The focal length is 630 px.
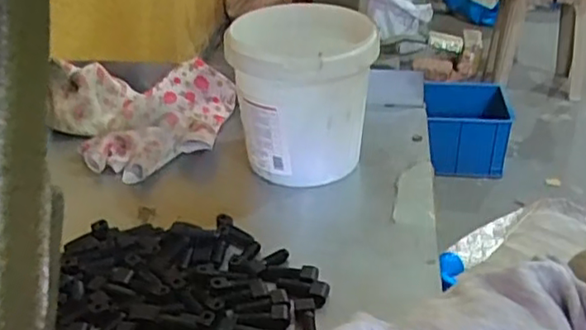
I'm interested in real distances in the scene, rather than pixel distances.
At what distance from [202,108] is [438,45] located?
235.0 centimetres

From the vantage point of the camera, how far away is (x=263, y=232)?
18.85 inches

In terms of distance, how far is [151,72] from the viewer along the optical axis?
0.678 metres

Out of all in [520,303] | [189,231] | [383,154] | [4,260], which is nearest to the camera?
[4,260]

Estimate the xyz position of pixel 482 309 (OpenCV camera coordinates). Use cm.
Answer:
(9.2, 7.0, 30.3)

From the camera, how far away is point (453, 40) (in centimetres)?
277.9

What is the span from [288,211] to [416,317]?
215 mm

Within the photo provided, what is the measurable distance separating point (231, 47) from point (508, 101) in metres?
2.012

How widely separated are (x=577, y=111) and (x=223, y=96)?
2.130 meters

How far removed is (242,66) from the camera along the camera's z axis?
48.6 cm

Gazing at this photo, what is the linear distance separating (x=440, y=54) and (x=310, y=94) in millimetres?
2366

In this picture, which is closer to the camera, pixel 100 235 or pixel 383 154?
pixel 100 235

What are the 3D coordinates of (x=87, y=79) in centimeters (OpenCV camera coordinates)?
(-20.3, -8.4, 62.6)

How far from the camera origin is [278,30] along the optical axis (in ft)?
1.893

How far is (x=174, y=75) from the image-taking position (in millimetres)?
636

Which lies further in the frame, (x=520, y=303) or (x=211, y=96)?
(x=211, y=96)

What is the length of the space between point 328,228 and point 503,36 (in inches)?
95.17

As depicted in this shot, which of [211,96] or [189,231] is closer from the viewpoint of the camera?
[189,231]

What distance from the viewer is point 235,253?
45.3 cm

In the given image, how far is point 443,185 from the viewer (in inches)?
75.84

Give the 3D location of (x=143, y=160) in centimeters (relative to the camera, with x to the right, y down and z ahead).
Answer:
(-12.9, -0.4, 54.6)

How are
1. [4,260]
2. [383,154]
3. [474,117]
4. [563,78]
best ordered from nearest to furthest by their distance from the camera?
1. [4,260]
2. [383,154]
3. [474,117]
4. [563,78]

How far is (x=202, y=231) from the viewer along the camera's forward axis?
460 mm
